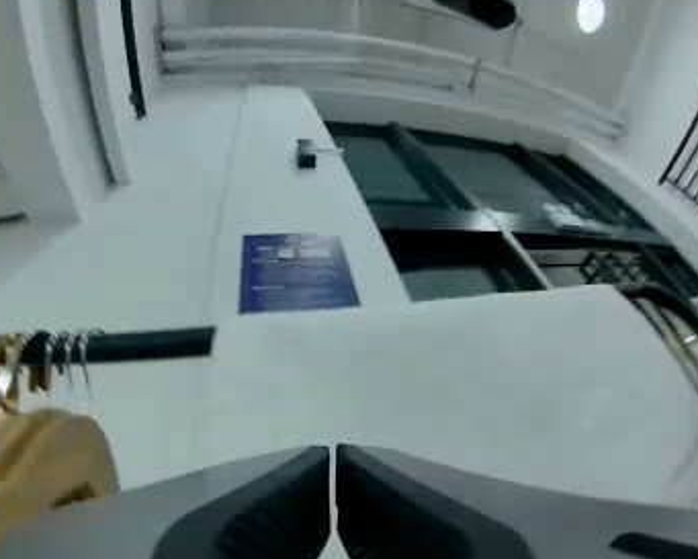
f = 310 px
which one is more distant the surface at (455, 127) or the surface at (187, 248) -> The surface at (455, 127)
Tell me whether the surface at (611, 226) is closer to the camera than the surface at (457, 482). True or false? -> False
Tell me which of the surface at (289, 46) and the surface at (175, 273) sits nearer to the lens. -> The surface at (175, 273)
